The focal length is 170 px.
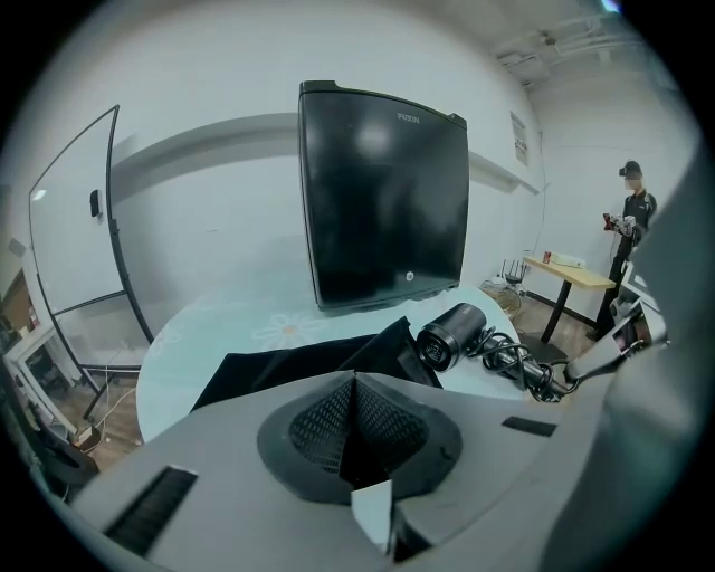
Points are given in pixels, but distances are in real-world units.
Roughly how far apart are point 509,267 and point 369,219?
7.393 feet

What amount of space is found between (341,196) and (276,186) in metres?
0.664

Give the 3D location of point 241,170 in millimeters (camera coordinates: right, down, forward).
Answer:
(-555, -571, 625)

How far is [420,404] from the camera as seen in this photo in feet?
0.208

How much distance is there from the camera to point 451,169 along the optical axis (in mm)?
310

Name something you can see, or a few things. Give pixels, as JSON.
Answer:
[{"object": "bag", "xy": [292, 370]}]

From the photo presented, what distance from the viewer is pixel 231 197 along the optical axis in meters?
0.655

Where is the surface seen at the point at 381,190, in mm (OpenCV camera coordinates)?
(47, -181, 286)

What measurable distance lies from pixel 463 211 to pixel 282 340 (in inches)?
20.26

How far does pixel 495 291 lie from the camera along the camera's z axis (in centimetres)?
140.2

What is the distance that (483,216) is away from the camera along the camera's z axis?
1212 millimetres

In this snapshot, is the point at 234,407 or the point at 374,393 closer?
the point at 234,407

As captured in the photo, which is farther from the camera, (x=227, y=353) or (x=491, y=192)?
(x=491, y=192)

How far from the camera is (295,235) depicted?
82.4 cm

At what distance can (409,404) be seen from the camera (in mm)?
65

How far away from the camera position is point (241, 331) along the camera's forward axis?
0.325m

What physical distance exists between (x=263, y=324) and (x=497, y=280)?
6.656 ft

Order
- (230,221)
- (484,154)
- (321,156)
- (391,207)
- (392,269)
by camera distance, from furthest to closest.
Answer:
(484,154), (230,221), (392,269), (391,207), (321,156)
